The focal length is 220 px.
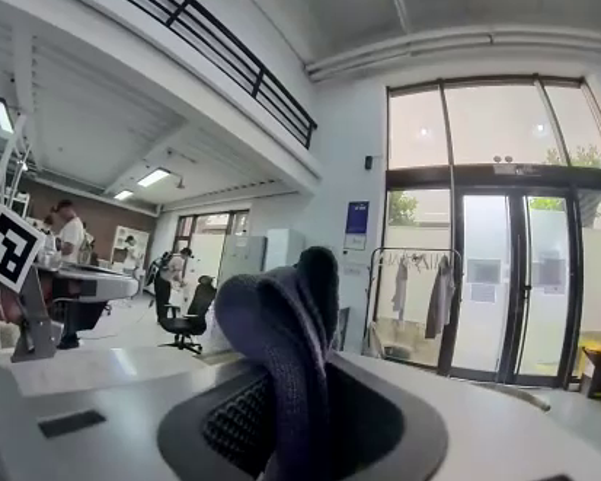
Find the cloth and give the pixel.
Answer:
(288, 360)

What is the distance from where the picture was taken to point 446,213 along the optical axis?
7.887 feet

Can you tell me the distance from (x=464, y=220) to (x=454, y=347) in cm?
150.1

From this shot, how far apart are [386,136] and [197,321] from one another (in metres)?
3.633

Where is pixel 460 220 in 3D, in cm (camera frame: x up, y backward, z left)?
(24.7, -227.7, -190.4)

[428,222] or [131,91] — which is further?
[428,222]

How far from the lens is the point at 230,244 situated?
11.240ft

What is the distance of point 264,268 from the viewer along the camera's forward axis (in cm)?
303.8

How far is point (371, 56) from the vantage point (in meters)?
2.810

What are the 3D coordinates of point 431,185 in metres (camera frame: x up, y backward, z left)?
(0.715, -2.551, -1.678)

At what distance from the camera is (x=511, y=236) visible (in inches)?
75.95

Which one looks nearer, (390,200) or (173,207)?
(390,200)

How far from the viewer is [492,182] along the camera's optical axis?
2.099 meters

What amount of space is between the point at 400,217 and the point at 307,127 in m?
2.045

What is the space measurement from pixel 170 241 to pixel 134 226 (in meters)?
1.042

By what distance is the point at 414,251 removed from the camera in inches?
90.44

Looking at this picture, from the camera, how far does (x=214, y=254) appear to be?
462.7 cm
